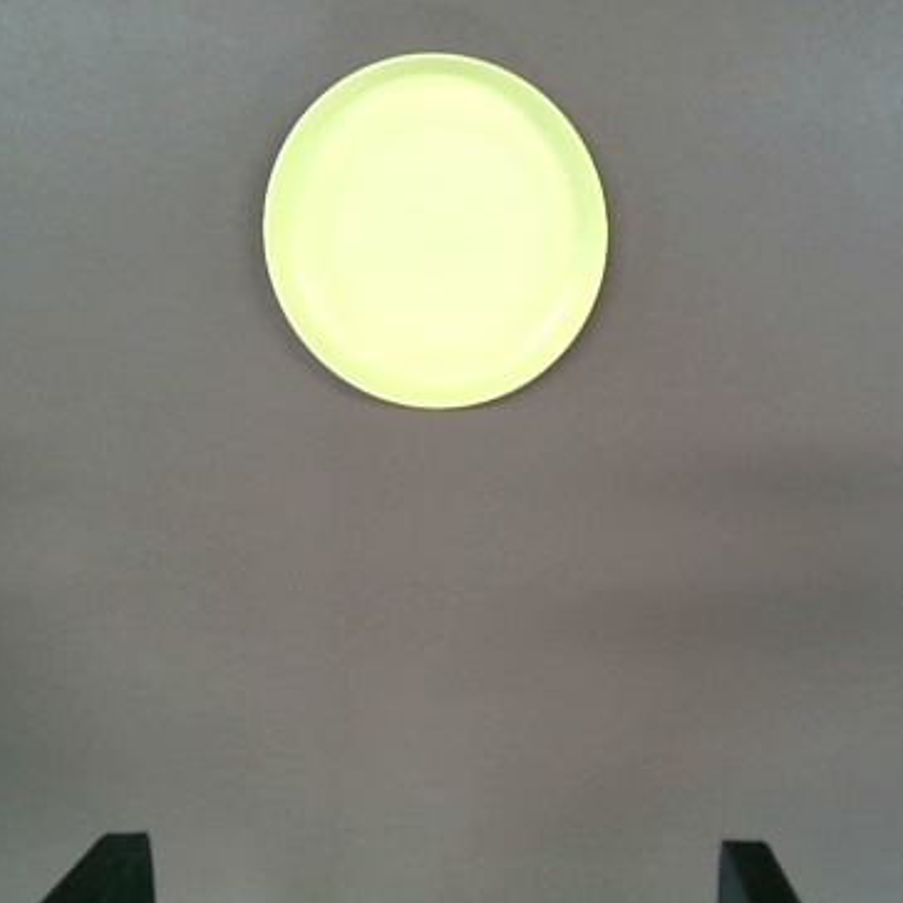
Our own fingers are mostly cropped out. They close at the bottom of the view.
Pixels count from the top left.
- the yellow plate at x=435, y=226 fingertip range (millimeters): 423
